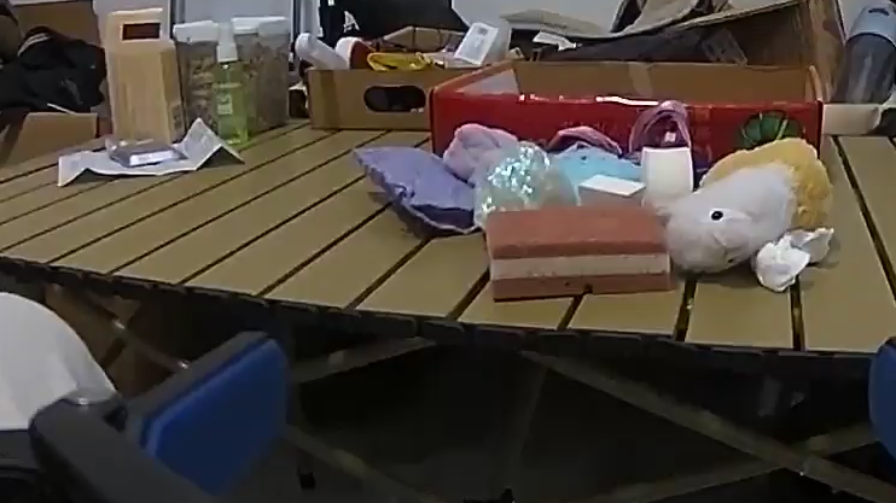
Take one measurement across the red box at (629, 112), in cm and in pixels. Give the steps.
True span ≈ 31.9 cm
Endpoints: (430, 106), (820, 118)
Span in the image = √((820 − 430)² + (118 − 106)²) = 390 px
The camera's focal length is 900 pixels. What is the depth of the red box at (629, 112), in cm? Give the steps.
Depth = focal length × true span ÷ span in the image = 900 × 31.9 ÷ 390 = 73.6 cm
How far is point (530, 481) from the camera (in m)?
0.61
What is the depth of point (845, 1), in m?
1.41
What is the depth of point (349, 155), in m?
0.84
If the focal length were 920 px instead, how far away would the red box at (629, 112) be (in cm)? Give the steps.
Depth = focal length × true span ÷ span in the image = 920 × 31.9 ÷ 390 = 75.3 cm
